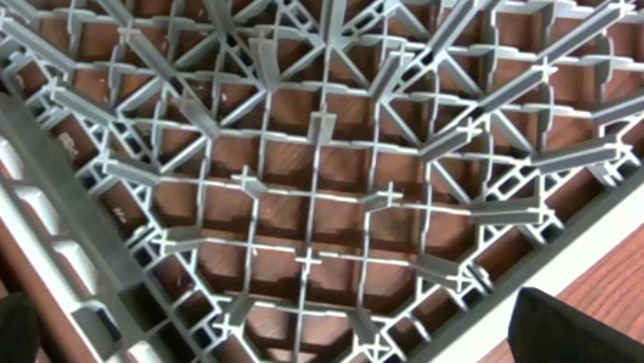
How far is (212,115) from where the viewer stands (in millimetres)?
315

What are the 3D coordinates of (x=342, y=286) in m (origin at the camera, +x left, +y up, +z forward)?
(-0.013, -0.071, 0.323)

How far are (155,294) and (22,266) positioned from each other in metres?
0.109

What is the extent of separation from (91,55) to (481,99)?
0.281 meters

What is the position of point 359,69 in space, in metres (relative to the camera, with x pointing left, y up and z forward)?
(-0.026, 0.079, 0.331)

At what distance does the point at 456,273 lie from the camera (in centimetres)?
29.3

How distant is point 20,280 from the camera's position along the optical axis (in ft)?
1.035

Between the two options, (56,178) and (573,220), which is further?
(573,220)

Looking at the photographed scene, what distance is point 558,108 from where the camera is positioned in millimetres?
326

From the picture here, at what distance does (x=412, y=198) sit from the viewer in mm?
329

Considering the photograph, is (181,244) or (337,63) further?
(337,63)

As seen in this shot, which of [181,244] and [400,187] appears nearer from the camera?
[181,244]

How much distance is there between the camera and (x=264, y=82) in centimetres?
29.8

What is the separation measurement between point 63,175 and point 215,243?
0.113 m

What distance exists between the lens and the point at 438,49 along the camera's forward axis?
31.7 cm

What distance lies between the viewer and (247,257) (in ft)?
1.047

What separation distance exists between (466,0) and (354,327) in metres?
0.200

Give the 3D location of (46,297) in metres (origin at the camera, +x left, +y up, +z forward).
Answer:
(0.196, -0.083, 0.315)

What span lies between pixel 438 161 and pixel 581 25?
119 millimetres

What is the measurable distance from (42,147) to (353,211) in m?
0.217

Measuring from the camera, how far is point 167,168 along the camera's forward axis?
1.023ft
